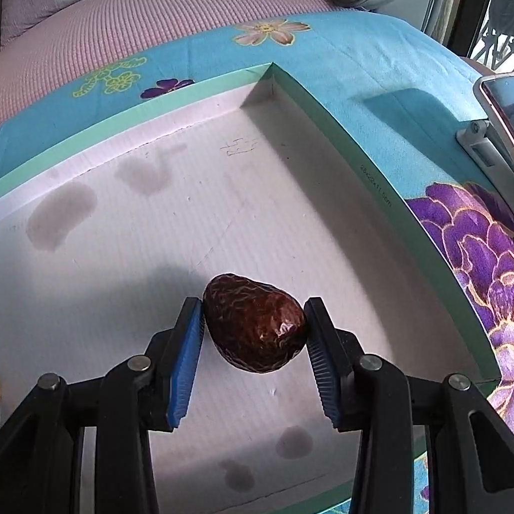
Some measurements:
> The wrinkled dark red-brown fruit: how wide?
1.6 in.
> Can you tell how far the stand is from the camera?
6.7 in.
